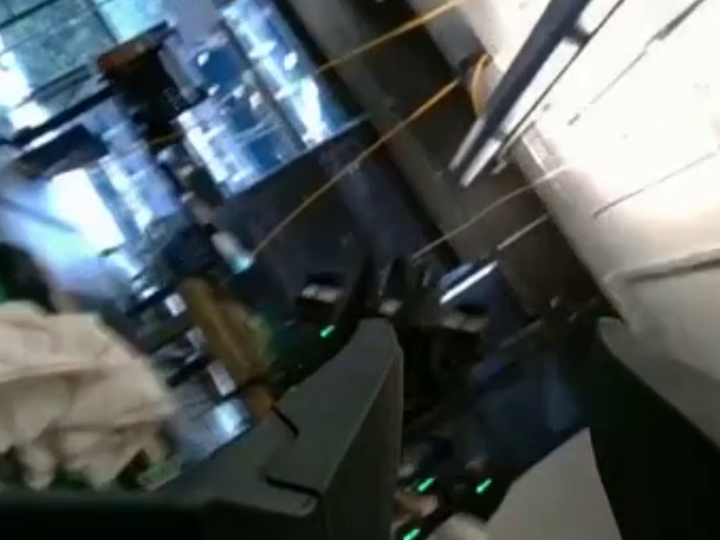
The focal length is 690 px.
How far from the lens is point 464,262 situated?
4.05m

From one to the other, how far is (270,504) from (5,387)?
55.1 centimetres

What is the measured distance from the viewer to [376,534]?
0.08m

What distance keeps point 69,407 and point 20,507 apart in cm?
61.8

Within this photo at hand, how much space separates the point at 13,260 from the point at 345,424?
811mm

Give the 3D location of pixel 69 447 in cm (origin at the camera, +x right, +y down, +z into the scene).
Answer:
(-24.7, 15.1, 62.1)

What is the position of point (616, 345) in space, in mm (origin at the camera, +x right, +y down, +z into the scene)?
(34, 10, 90)

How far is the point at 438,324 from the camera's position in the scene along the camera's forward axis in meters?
0.63

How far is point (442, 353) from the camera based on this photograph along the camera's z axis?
0.64 meters

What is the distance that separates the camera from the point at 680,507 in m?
0.07

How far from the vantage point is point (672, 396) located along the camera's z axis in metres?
0.07

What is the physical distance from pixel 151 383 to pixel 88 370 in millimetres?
106

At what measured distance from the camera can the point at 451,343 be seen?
63.4cm

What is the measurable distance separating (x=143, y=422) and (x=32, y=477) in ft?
0.44

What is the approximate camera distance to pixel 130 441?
2.318ft

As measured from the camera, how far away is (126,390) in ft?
2.21

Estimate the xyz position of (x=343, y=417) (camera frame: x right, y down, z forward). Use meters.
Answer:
(-0.002, 0.015, 0.073)
